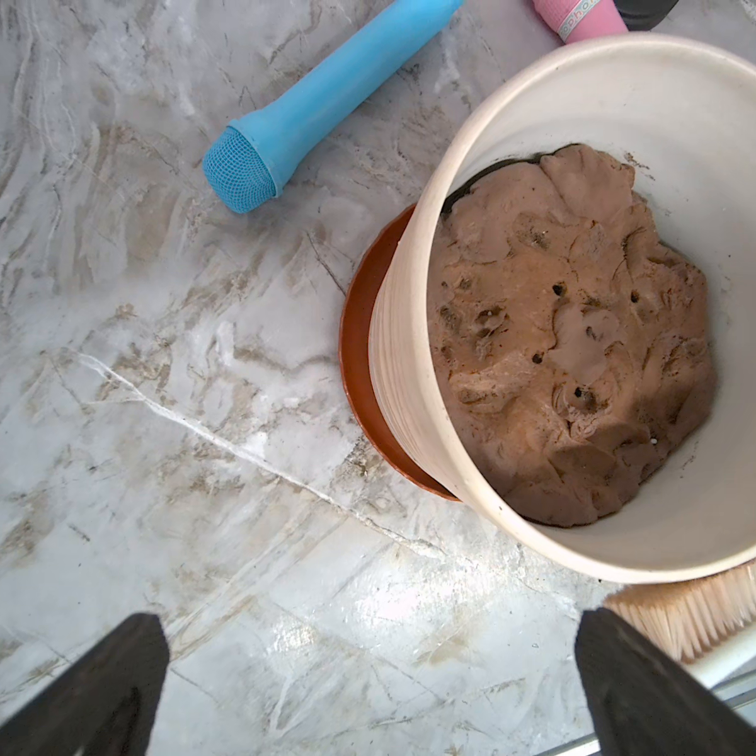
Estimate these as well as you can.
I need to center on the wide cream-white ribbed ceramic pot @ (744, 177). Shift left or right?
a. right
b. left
a. right
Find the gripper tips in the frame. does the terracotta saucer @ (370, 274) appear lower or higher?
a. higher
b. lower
a. higher
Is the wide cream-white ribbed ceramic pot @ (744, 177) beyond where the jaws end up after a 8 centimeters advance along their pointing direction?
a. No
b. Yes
b. Yes
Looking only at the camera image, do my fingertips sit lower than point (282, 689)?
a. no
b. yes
a. no
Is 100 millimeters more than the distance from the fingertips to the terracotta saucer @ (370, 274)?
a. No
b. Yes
a. No
